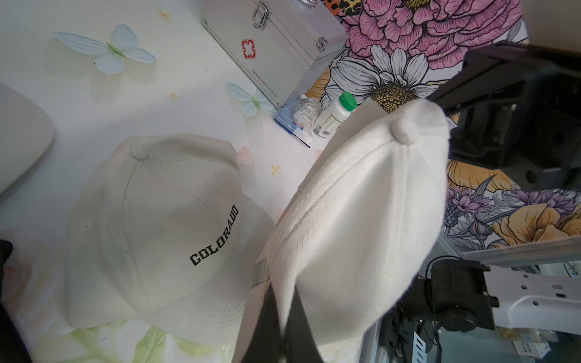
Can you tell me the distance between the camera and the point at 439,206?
0.316 ft

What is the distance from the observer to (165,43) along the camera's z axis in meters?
0.39

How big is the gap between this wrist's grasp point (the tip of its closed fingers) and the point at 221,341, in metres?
0.20

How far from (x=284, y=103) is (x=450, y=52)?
356mm

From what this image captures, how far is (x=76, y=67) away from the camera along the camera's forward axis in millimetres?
285

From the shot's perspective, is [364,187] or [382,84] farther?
[382,84]

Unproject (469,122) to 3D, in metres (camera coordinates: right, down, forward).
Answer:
(0.140, -0.038, 0.154)

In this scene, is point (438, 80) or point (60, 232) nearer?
point (60, 232)

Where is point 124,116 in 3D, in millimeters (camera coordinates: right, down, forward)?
(-226, -78, 289)

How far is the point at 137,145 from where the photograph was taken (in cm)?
19.7

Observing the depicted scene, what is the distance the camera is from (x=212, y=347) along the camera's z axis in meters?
0.23

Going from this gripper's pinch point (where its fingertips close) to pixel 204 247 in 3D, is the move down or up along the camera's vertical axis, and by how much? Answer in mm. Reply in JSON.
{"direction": "down", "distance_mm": 21}

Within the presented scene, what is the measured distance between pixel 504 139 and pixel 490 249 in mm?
654

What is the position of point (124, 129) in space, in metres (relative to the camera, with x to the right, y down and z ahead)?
(-0.220, -0.059, 0.281)

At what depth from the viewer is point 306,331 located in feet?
0.21

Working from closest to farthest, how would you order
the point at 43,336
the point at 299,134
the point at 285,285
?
the point at 285,285 → the point at 43,336 → the point at 299,134

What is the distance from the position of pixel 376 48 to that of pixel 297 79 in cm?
22.9

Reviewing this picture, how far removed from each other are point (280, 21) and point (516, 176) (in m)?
0.39

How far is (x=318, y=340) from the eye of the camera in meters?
0.10

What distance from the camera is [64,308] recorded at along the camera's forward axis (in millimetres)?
188

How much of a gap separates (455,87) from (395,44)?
399 millimetres

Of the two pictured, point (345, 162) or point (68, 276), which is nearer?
point (345, 162)

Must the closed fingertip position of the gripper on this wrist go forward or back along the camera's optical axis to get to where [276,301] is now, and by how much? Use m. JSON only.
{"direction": "back", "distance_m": 0.018}

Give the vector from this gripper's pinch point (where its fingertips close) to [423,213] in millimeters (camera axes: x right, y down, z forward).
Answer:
(63, -34, -3)

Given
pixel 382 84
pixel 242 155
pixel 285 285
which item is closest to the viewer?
pixel 285 285

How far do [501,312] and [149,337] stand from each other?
17.14 inches

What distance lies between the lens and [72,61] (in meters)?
0.28
